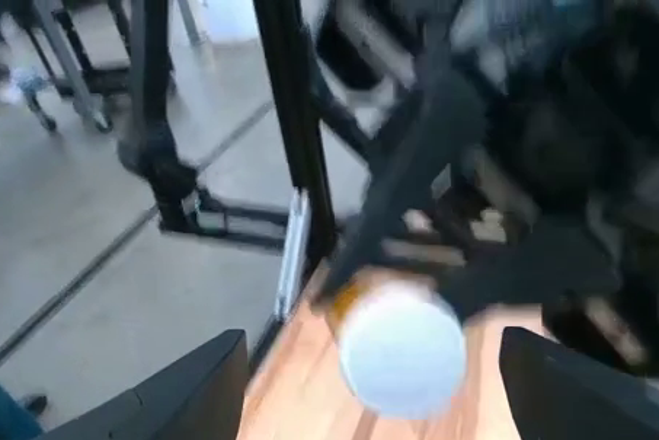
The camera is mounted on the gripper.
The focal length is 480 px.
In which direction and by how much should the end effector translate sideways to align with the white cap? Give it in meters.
right: 0.007 m

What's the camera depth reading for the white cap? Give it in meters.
about 0.102 m

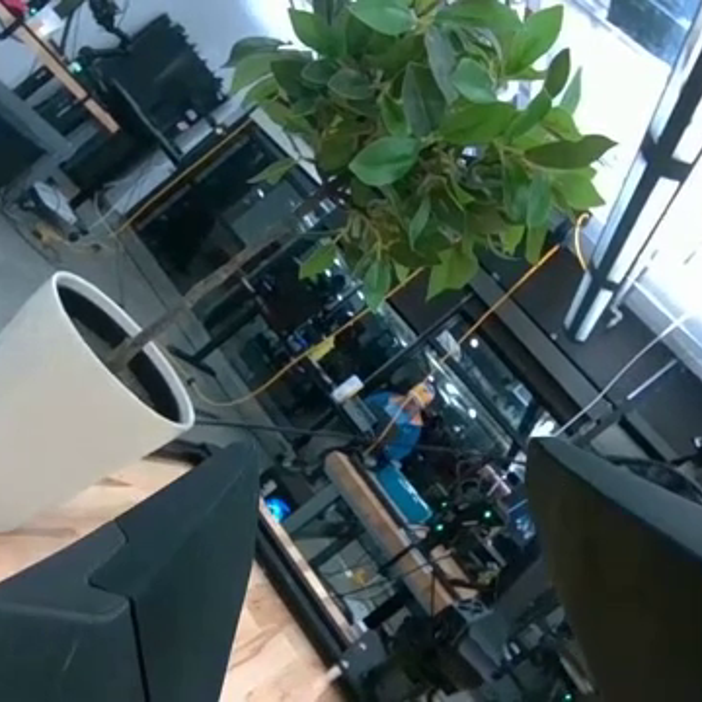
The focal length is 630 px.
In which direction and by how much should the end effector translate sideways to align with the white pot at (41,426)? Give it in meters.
left: 0.184 m

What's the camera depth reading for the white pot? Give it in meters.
about 0.376 m

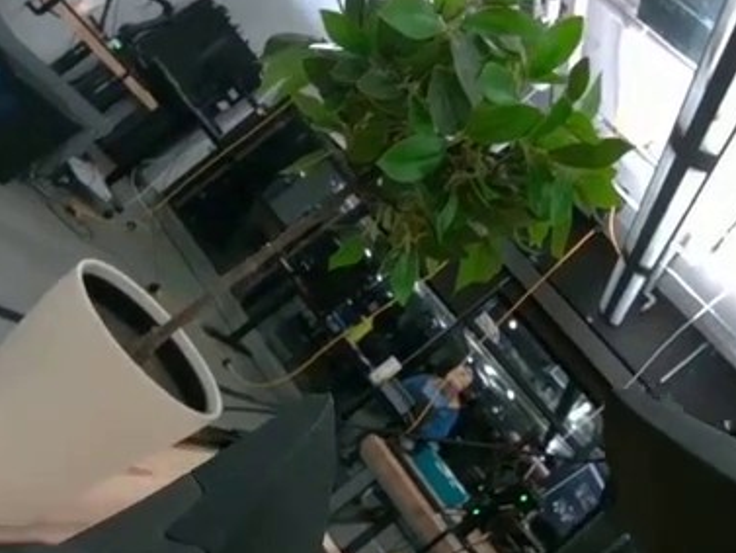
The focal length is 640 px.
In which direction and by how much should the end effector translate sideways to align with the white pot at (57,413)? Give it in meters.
left: 0.215 m

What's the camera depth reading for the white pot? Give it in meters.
about 0.366 m

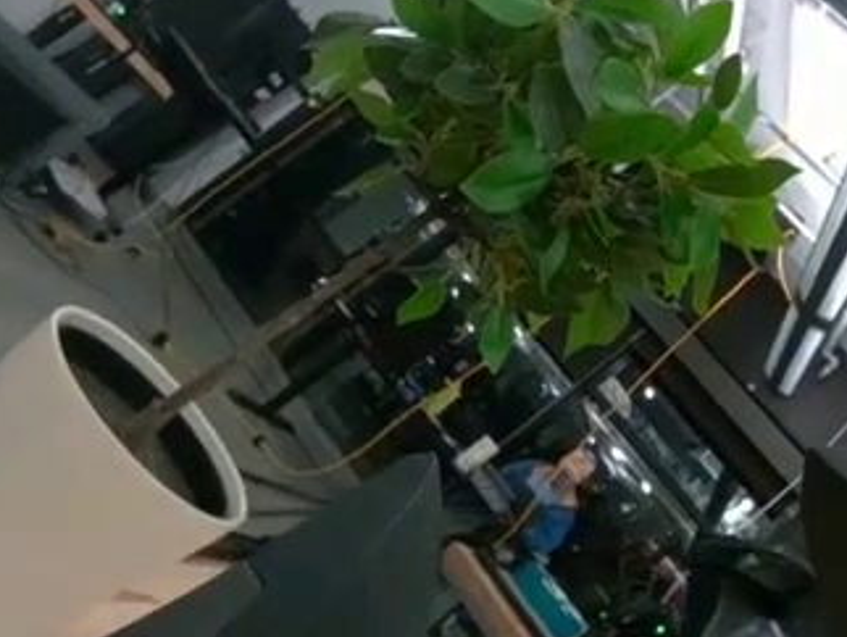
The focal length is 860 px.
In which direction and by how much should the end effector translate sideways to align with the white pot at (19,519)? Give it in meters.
left: 0.232 m

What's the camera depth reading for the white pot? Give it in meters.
about 0.359 m

